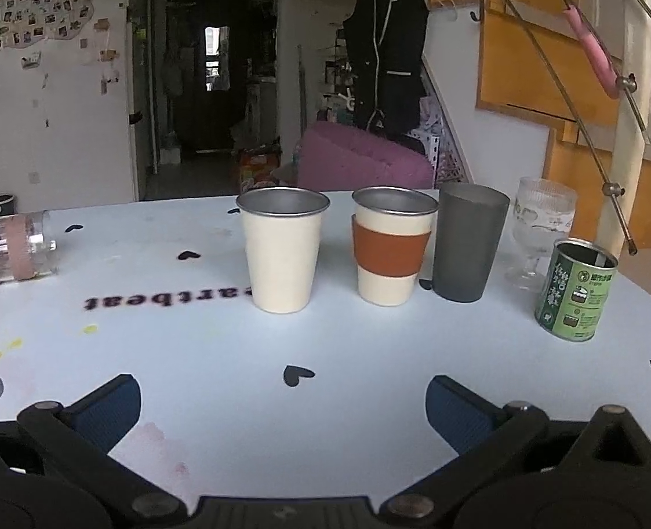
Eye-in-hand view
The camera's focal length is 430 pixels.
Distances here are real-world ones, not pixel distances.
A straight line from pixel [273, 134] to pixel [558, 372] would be 10.6 feet long.
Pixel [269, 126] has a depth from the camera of 11.3 feet.
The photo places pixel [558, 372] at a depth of 1.1 feet.
